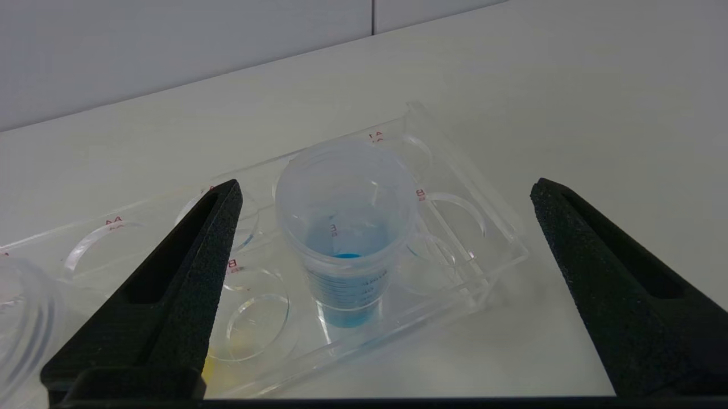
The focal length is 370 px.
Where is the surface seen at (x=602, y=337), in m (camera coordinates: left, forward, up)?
(-0.057, 0.085, -0.032)

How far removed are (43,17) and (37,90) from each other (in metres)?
0.057

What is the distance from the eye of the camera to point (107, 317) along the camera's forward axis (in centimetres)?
6.8

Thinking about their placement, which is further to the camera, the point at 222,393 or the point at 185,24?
the point at 185,24

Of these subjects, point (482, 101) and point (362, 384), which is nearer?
point (362, 384)

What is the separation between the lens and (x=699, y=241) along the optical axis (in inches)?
8.44

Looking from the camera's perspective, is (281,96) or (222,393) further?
(281,96)

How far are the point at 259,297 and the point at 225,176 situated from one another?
0.093 meters

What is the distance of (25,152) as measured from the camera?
0.261m

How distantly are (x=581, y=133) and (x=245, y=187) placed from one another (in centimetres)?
24.3

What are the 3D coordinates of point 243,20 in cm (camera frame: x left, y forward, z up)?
(9.2, 28.9, 14.3)

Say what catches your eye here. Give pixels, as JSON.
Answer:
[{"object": "clear rack", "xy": [483, 250]}]

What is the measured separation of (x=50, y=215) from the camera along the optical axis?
9.03 inches

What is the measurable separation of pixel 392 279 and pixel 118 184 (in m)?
0.193

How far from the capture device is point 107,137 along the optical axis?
0.885 ft

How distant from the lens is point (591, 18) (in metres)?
0.366

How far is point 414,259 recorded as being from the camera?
0.679 ft

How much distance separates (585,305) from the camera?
92 mm
